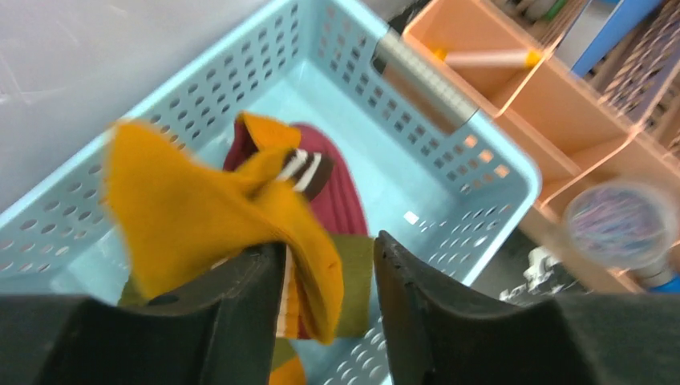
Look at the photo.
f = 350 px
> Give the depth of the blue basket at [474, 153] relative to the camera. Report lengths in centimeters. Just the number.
24.1
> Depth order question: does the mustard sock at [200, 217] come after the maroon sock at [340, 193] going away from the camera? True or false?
False.
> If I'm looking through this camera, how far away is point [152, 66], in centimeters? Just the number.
19.8
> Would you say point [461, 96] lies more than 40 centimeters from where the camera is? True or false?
False.
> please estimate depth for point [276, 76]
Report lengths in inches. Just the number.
11.4
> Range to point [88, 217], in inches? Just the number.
8.9
